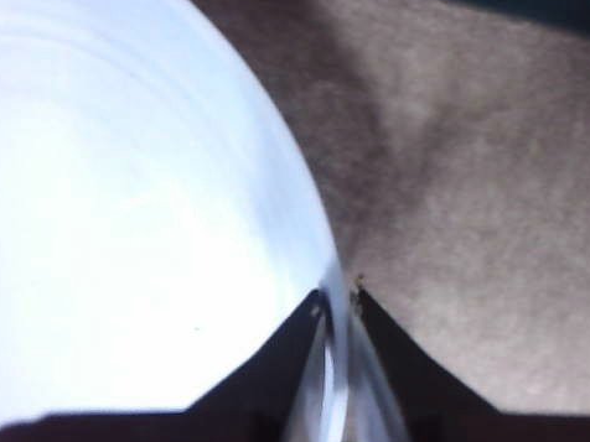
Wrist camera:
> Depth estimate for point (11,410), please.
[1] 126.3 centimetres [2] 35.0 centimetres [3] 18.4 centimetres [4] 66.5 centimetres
3
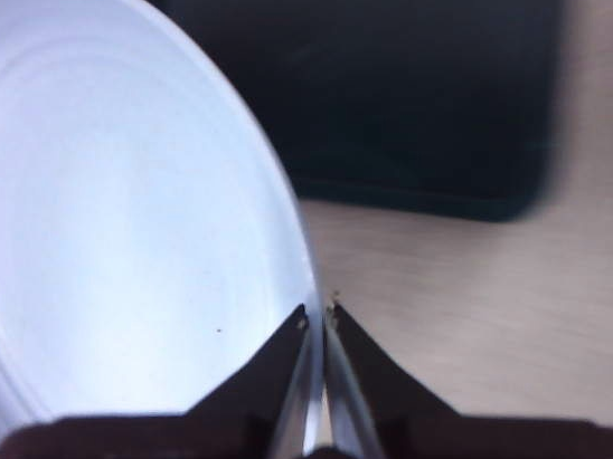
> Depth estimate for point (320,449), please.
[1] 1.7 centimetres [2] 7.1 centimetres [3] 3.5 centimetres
2
